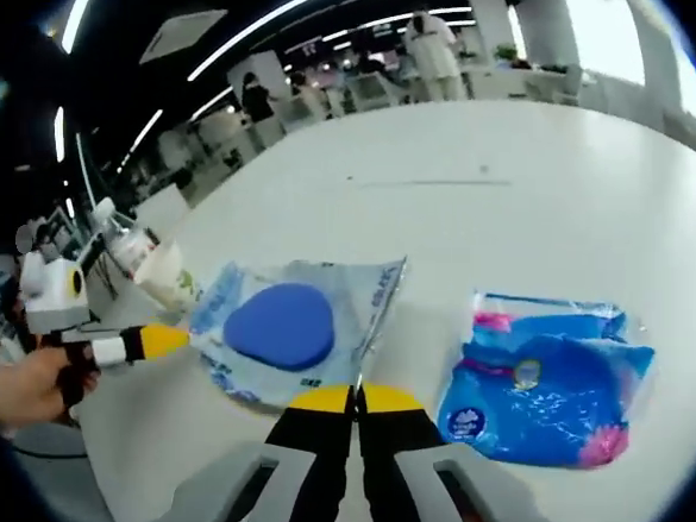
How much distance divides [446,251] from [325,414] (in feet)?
0.568

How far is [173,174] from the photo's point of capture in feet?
12.280

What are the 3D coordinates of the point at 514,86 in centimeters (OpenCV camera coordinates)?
(191.5, -202.9, 189.0)

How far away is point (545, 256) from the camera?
16.5 cm

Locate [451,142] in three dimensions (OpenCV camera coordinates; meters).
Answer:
(0.184, -0.213, 0.386)

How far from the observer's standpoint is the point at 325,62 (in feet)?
8.127

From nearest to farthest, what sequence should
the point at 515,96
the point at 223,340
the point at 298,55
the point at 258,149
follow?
1. the point at 223,340
2. the point at 515,96
3. the point at 298,55
4. the point at 258,149

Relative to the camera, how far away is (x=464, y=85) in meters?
2.032

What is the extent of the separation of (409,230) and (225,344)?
0.675ft

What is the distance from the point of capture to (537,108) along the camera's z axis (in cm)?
45.7

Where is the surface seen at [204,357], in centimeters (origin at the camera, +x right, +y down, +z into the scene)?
(-13.4, 8.9, 19.4)

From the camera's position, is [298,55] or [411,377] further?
[298,55]

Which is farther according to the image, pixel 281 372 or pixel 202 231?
pixel 202 231

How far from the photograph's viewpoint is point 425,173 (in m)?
0.323

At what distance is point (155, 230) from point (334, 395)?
77.84 inches

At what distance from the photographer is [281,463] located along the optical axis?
0.052m

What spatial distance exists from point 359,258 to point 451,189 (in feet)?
0.476

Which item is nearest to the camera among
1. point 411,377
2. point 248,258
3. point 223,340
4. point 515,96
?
point 411,377

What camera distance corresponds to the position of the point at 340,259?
245 millimetres

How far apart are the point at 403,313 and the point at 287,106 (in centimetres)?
282.5

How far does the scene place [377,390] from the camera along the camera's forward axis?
0.095 m

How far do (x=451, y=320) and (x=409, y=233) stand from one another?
0.346ft
